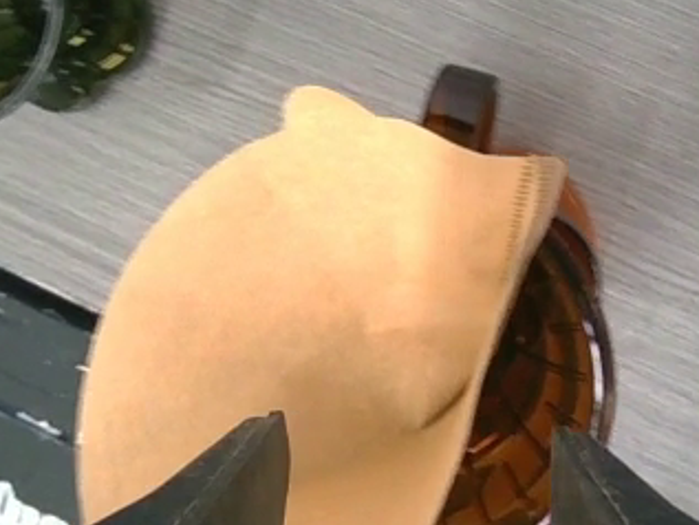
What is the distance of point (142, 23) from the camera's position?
443 millimetres

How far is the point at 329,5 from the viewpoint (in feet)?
1.37

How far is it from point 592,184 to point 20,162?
270mm

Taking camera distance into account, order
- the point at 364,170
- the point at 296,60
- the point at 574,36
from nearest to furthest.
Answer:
the point at 364,170, the point at 574,36, the point at 296,60

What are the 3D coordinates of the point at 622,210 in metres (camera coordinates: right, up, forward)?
(0.116, 0.022, 0.397)

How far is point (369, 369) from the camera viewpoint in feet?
0.73

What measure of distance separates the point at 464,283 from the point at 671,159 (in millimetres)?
219

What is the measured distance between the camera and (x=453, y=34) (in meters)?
0.41

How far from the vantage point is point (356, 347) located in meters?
0.22

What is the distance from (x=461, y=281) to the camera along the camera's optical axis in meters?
0.20

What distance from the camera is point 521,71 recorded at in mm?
399

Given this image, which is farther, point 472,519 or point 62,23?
point 62,23

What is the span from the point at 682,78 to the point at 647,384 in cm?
13.1

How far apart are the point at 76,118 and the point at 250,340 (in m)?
0.28

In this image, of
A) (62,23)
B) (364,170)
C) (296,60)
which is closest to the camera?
(364,170)

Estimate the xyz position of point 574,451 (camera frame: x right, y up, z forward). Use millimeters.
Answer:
(30, -25, 123)

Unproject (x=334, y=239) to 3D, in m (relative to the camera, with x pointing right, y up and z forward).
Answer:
(-0.003, 0.005, 0.213)

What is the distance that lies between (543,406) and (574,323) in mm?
21

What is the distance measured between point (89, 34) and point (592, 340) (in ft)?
0.94

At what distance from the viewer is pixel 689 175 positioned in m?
0.39

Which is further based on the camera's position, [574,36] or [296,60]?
[296,60]

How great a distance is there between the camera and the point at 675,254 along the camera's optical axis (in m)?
0.39
